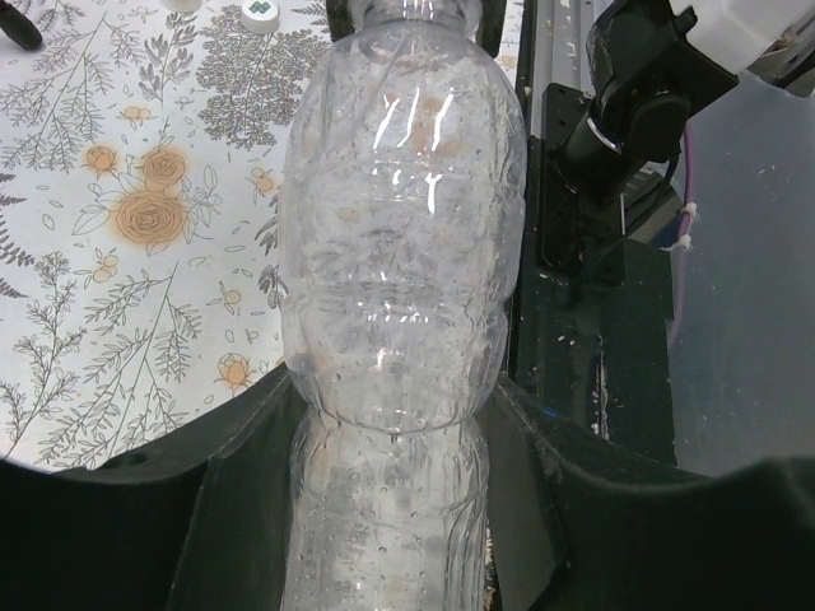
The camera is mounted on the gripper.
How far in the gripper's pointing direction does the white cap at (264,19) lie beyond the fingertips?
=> ~35.0 cm.
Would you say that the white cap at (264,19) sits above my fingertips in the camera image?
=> Yes.
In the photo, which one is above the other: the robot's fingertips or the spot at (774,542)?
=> The robot's fingertips.
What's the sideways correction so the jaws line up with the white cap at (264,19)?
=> 10.8 cm to the left.
